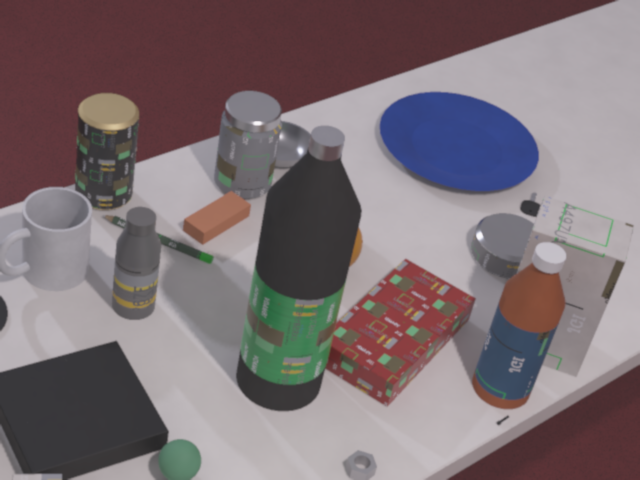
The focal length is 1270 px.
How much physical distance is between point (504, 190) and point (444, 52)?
4.688 feet

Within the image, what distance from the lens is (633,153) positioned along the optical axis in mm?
1715

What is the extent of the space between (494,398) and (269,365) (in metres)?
0.25

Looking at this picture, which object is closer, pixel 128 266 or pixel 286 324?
pixel 286 324

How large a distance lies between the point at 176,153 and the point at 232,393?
0.39m

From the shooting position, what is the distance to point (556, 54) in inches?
73.96

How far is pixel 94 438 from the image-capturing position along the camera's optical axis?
1.18 meters

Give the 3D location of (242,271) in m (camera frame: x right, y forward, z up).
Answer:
(-0.086, 1.416, -0.035)

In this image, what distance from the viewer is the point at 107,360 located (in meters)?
1.25

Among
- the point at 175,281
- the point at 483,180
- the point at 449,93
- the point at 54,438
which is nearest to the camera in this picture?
the point at 54,438

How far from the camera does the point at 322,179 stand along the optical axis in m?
1.11

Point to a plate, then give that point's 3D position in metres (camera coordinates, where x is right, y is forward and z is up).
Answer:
(459, 141), at (0.182, 1.664, 0.129)

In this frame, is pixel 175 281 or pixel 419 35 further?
pixel 419 35

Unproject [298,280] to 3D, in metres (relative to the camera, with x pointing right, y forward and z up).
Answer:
(-0.019, 1.155, -0.037)

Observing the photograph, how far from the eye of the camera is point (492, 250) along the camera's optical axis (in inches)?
57.53

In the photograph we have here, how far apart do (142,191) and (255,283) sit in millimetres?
345

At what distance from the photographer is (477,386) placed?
1.33 meters

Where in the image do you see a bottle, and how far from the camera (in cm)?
[136,266], 128.3 cm

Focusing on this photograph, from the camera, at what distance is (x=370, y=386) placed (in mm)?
1296
